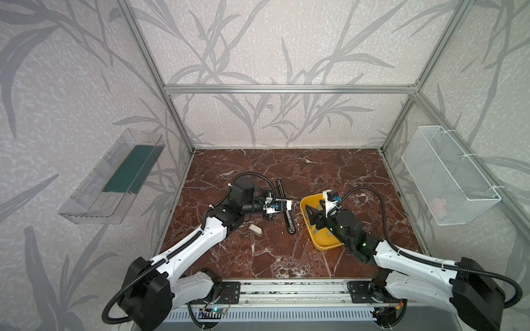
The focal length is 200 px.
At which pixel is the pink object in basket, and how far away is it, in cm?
(438, 204), 75.0 cm
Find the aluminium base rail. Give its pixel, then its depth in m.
(223, 292), 0.747 m
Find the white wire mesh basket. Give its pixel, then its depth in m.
(447, 192), 0.799 m
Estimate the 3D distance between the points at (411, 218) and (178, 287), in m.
1.025
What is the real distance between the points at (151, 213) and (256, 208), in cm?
56.5
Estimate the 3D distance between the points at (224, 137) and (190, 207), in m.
0.450
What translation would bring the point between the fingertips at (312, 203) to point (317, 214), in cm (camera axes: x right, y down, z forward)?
0.2, 2.2, -9.0
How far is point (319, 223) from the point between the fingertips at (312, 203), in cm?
11.0
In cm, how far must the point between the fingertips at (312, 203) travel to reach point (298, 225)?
17.6
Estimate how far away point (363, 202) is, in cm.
100.4
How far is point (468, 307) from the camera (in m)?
0.419
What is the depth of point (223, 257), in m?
0.839
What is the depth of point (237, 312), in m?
0.720
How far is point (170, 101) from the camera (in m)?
0.997
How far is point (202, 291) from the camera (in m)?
0.610
